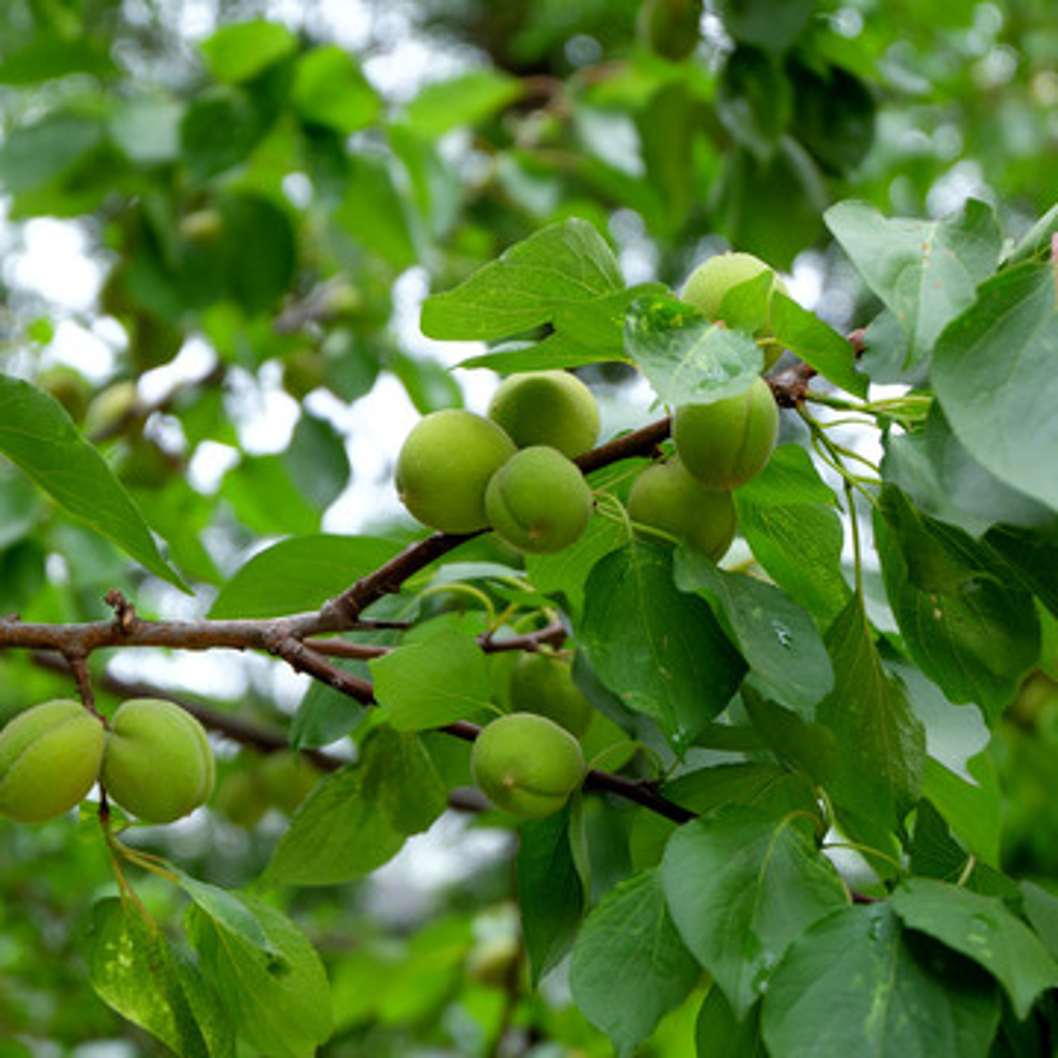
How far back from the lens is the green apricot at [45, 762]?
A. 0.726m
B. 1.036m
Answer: A
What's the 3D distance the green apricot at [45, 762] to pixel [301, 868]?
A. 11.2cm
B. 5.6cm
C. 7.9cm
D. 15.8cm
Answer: A
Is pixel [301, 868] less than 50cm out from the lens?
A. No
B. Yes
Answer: A
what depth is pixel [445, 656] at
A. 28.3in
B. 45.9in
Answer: A
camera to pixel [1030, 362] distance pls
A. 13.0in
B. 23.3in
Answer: B
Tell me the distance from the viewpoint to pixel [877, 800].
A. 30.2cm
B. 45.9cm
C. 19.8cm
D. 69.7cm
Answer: D
